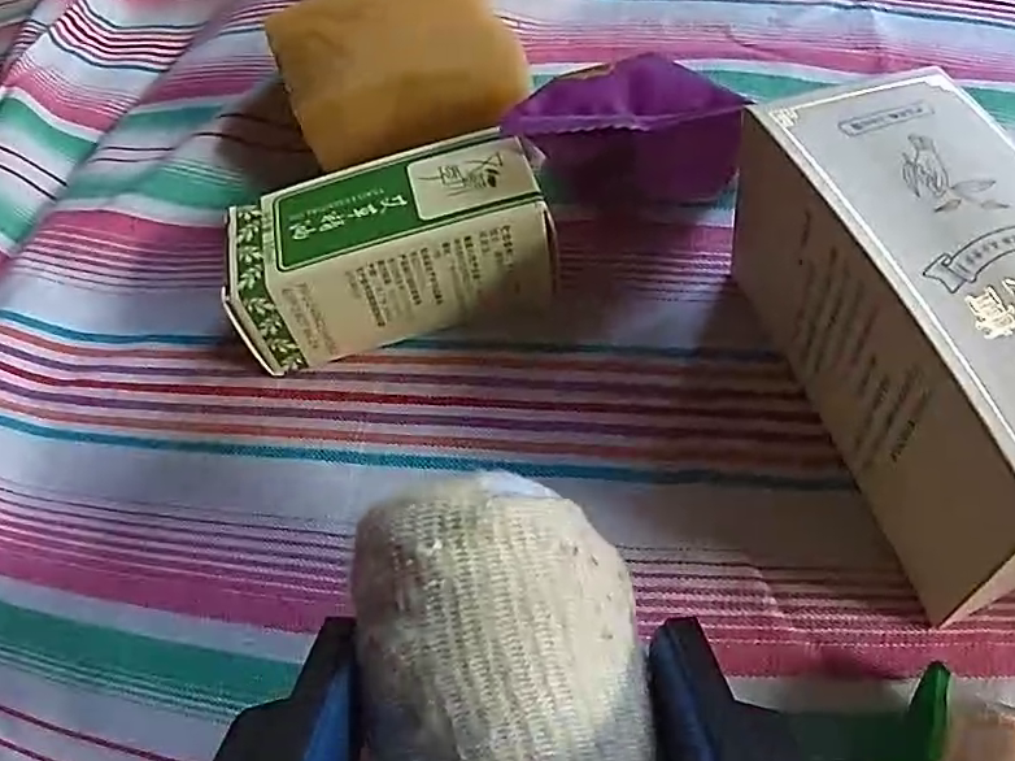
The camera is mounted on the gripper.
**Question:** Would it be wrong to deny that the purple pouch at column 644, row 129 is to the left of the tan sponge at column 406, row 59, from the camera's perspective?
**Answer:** No

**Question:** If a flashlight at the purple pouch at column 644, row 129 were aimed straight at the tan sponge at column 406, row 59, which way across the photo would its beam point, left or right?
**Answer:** Left

